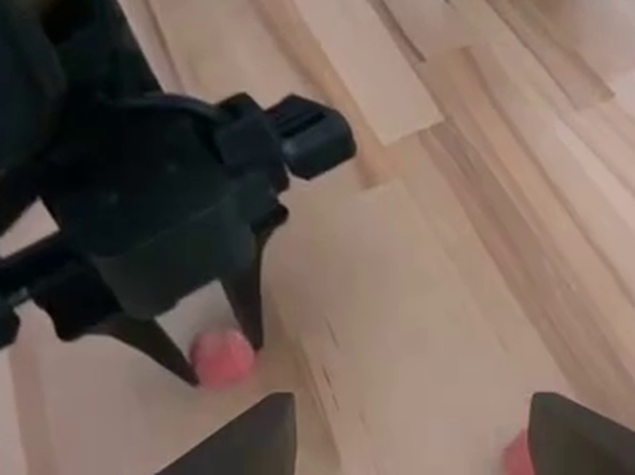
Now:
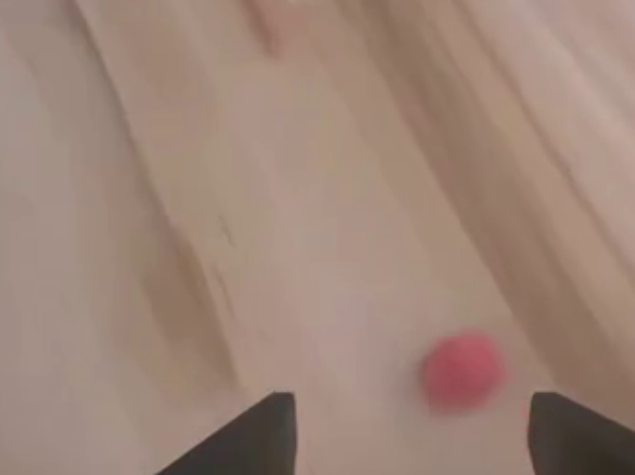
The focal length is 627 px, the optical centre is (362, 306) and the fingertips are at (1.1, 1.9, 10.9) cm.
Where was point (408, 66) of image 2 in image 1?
[485, 200]
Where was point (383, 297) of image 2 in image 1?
[468, 395]
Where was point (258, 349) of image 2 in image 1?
[363, 440]
